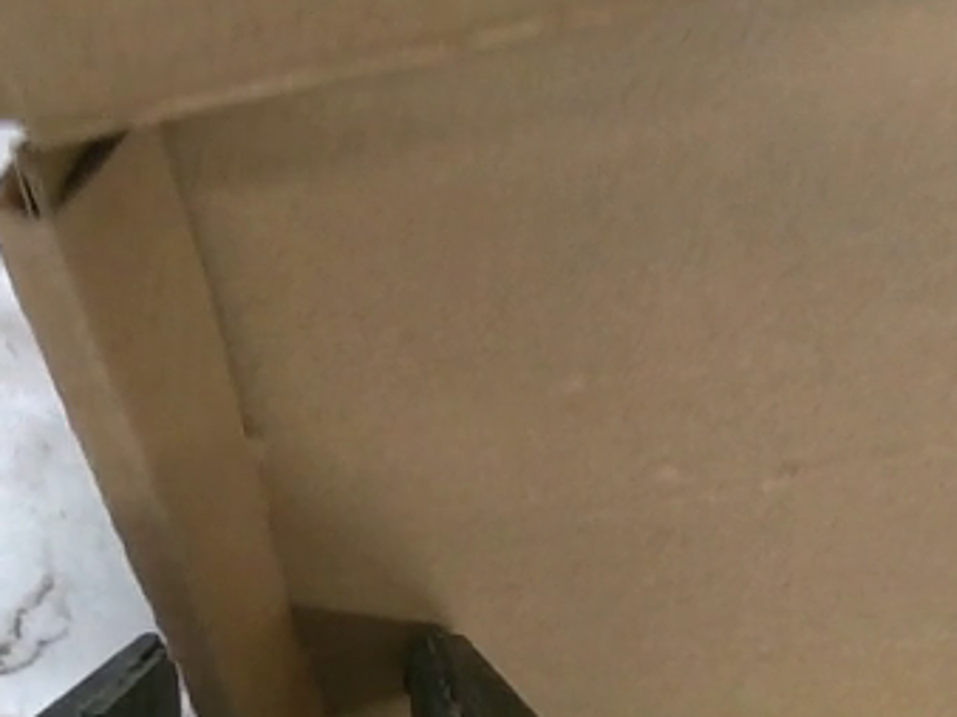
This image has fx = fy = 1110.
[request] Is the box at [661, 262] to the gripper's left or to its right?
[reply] Right.
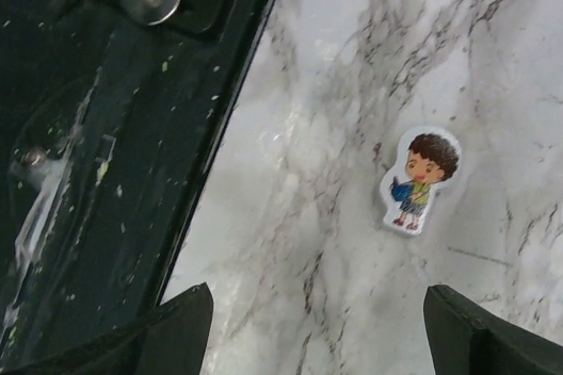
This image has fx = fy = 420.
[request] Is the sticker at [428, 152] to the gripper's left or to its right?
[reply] Right.
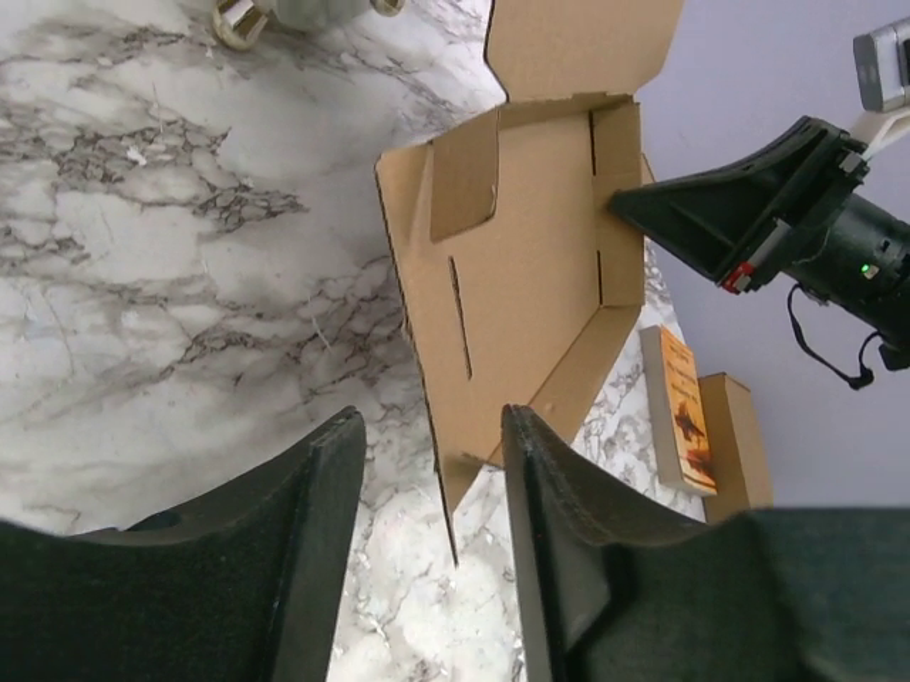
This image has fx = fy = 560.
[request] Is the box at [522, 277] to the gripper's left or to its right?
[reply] Right.
